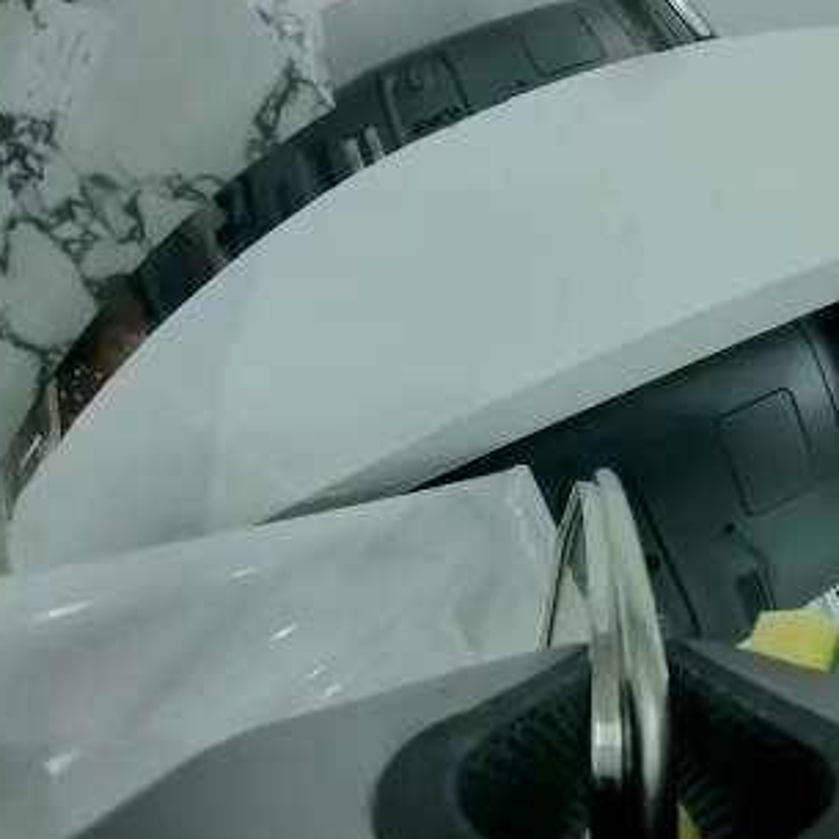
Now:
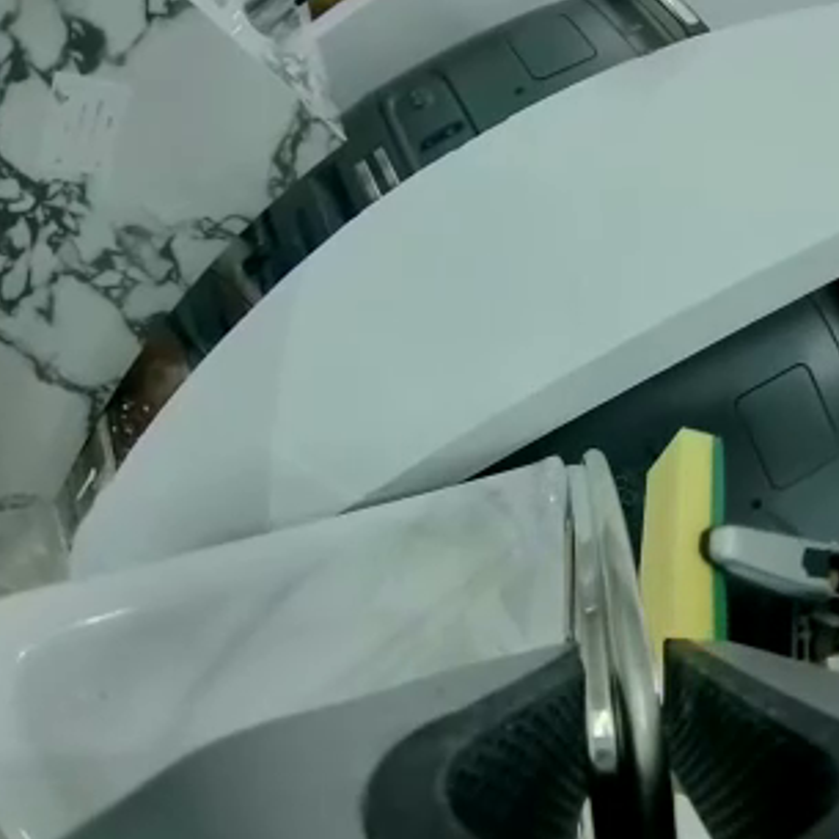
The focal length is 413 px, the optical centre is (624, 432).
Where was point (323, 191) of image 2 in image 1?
[307, 162]
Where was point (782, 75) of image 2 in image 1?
[799, 89]
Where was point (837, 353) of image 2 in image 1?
[821, 381]
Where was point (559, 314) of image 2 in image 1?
[543, 313]
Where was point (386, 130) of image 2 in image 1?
[380, 108]
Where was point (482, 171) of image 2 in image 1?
[474, 152]
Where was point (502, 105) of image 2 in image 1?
[500, 93]
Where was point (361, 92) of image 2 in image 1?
[360, 68]
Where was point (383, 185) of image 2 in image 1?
[369, 159]
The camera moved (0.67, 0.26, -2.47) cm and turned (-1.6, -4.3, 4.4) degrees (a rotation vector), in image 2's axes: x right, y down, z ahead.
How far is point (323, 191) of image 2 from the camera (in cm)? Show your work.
In image 1: (307, 162)
Lens distortion: too large to triangulate
Estimated depth ≈ 60.3 cm
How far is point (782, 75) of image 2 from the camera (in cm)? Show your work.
In image 1: (799, 89)
Lens distortion: too large to triangulate
Estimated depth ≈ 26.5 cm
